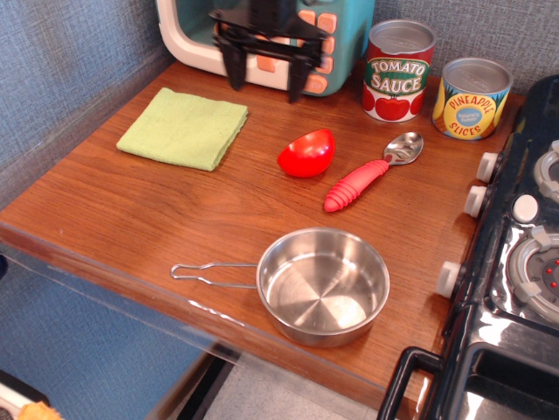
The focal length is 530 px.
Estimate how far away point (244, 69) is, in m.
0.490
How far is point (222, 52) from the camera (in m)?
0.460
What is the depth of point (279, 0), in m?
0.413
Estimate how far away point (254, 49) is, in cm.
45.8
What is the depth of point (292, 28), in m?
0.438
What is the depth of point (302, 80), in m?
0.452
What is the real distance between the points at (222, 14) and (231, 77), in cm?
5.4
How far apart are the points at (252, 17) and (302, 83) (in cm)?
6.8
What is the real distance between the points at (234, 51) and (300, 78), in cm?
6.2
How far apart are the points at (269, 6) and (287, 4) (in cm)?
2.1
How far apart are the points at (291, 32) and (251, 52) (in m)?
0.045
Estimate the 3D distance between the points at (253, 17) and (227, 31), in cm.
3.4
